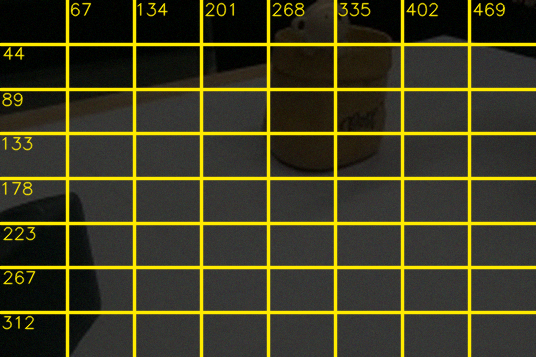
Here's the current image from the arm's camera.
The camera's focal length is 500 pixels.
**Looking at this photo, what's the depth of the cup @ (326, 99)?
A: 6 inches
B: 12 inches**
B

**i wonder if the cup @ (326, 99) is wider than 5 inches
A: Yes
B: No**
B

